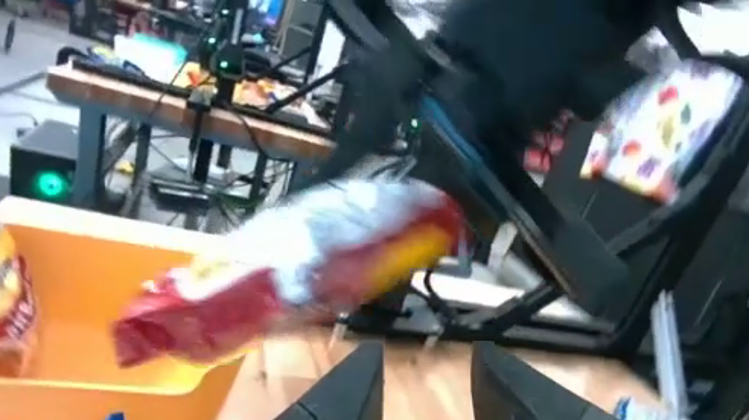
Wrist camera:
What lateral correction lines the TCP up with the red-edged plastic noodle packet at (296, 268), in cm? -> 3.7 cm to the left
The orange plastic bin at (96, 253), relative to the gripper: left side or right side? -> Left
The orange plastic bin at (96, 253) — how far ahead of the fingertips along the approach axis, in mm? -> 257 mm
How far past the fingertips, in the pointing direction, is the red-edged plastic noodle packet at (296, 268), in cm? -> 3.7 cm
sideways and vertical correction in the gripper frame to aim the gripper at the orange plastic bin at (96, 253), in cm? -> 23.2 cm to the left, 5.3 cm down
